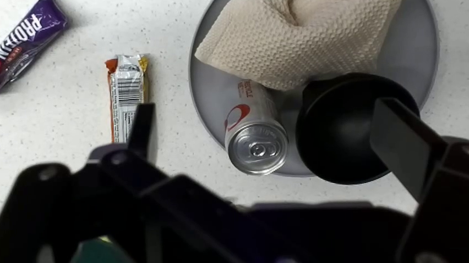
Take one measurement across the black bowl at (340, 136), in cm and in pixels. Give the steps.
Real size ≈ 11.9 cm
Edge pixels: (343, 184), (367, 74)
Apparent size = √((367 - 343)² + (184 - 74)²) = 113 px
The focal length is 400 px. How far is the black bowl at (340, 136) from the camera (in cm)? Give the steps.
Depth = focal length × real size / apparent size = 400 × 11.9 / 113 = 42.1 cm
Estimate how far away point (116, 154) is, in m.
0.116
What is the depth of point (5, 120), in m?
0.467
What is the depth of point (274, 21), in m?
0.373
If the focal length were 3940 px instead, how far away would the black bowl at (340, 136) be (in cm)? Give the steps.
Depth = focal length × real size / apparent size = 3940 × 11.9 / 113 = 414.9 cm
